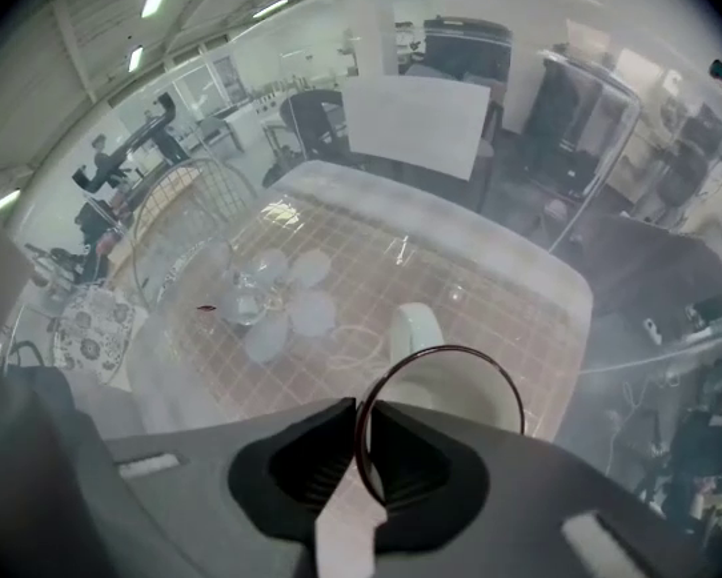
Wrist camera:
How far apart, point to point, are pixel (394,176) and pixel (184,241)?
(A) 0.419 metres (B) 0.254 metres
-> A
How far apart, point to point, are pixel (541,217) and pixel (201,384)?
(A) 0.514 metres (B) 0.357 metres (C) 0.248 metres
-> A
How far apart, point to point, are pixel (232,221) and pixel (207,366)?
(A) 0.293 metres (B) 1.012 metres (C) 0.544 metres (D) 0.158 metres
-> A
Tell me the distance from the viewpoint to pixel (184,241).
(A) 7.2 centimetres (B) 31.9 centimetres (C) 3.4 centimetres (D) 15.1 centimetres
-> B
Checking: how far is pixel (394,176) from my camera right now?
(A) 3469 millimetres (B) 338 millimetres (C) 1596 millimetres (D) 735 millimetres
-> B
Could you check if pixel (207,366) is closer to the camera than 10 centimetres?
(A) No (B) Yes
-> A
